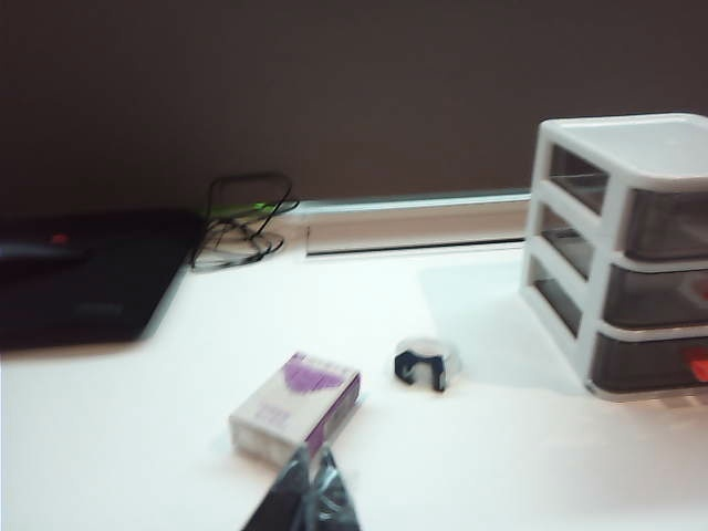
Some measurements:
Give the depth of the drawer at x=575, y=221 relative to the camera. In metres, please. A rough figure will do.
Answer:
Around 0.35 metres.
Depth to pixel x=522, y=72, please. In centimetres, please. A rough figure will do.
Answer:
Around 61 centimetres.
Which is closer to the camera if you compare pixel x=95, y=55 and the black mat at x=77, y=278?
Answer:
The black mat at x=77, y=278.
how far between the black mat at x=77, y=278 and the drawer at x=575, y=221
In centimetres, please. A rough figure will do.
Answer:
Around 46 centimetres.
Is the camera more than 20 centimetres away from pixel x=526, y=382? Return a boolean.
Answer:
True
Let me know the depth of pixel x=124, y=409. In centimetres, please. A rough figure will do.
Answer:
Around 36 centimetres.
